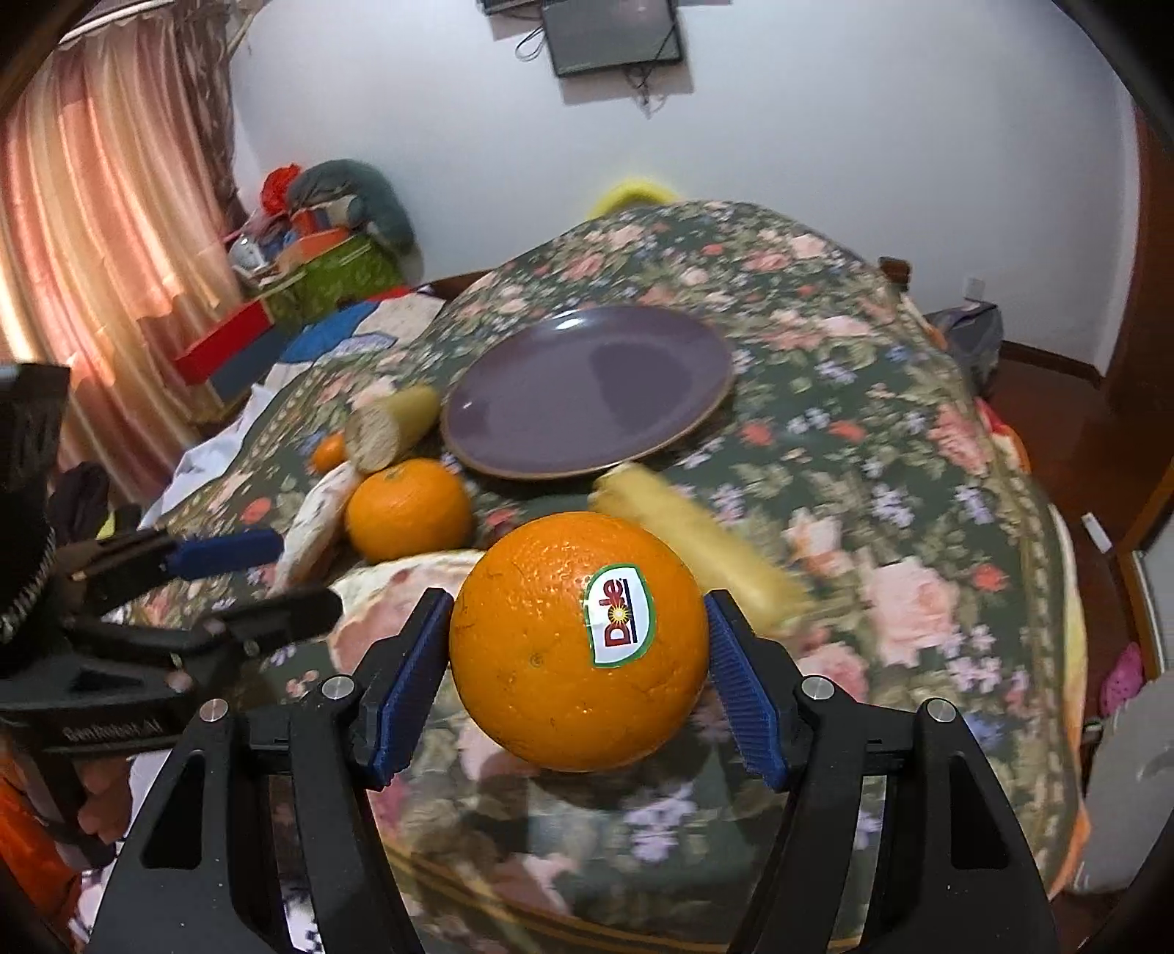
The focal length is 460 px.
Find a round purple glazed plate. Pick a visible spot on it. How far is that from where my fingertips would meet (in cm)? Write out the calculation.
Where the fingertips would meet: at (577, 612), depth: about 12.9 cm
Round purple glazed plate: at (588, 386), depth: about 30.8 cm
Forward = object depth - fingertip depth = 30.8 - 12.9 = 17.9 cm
Right of the fingertips: about 0.9 cm
Down from the fingertips: about -10.5 cm
Total distance = sqrt(forward^2 + right^2 + down^2) = sqrt(17.9^2 + 0.9^2 + (-10.5)^2) = 20.8 cm
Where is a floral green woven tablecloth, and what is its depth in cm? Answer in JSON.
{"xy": [918, 514], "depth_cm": 19.0}
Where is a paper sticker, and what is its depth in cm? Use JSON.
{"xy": [621, 616], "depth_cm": 9.3}
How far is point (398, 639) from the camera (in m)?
0.089
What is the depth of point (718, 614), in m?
0.099
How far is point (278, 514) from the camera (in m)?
0.262
